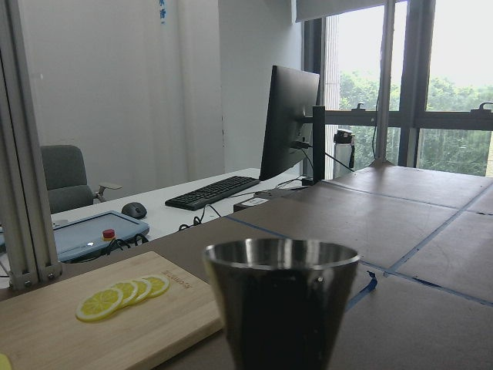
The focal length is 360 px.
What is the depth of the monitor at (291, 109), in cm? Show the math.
Actual size ≈ 31.4 cm
Edges: (284, 171), (296, 70)
Apparent size = √((296 - 284)² + (171 - 70)²) = 102 px
Distance = focal length · actual size / apparent size = 360 · 31.4 / 102 = 110.8 cm
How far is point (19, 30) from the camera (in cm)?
48.8
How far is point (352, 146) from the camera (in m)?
1.356
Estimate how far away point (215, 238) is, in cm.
71.8
